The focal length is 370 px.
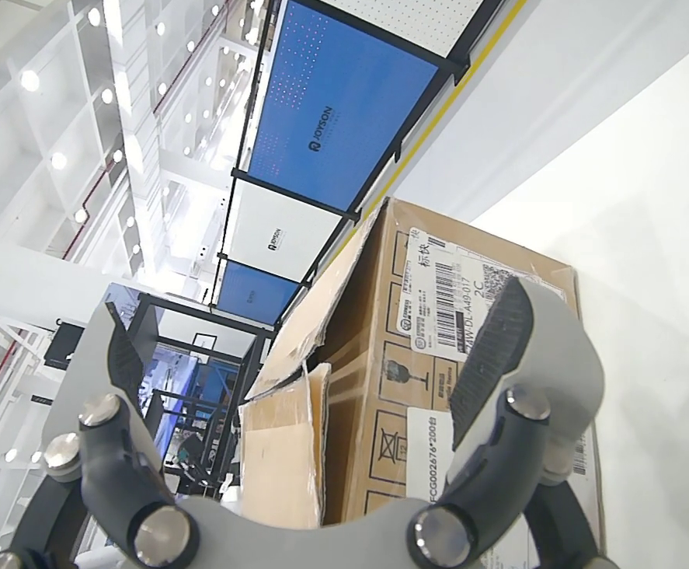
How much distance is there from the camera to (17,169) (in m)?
4.454

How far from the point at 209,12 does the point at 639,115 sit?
8.534 meters

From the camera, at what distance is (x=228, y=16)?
260.95 inches

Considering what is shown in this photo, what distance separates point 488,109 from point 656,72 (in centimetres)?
85.5

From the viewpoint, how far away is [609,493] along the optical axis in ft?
0.743

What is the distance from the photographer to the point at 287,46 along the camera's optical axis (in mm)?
2121

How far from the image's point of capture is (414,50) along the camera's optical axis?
6.879 feet

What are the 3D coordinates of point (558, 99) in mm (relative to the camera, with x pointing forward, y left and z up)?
(1327, -747, 633)

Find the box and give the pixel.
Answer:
(394,336)

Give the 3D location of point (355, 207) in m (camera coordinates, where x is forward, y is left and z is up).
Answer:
(3.207, -0.045, 0.583)

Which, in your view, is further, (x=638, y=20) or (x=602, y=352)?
(x=638, y=20)

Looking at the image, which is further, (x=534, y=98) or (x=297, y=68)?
(x=297, y=68)

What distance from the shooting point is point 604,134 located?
29.9cm

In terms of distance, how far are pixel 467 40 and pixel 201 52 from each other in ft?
21.018

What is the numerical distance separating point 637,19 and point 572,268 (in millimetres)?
1291

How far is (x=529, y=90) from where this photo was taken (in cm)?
150.9

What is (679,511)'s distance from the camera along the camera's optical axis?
0.192 m

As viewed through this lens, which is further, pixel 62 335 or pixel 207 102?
pixel 207 102
